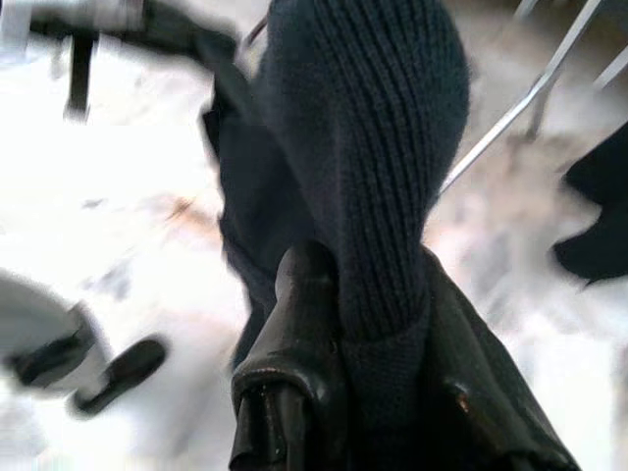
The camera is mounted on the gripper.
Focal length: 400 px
Of the spot at pixel x=59, y=22 and the spot at pixel x=14, y=305, the camera is farther from the spot at pixel x=14, y=305.
The distance from the camera to the spot at pixel x=584, y=174 comes out to 0.88 m.
In this image, the depth of the spot at pixel x=490, y=300 is roughly 0.89 m.
The actual distance between the spot at pixel x=490, y=300 and the spot at pixel x=59, y=22 is close to 0.90 m.
Ranking the spot at pixel x=38, y=385 and the spot at pixel x=193, y=432 by depth, the farther comes out as the spot at pixel x=193, y=432.
The real-world distance between the spot at pixel x=193, y=432 and the spot at pixel x=584, y=174 is approximately 0.99 m.
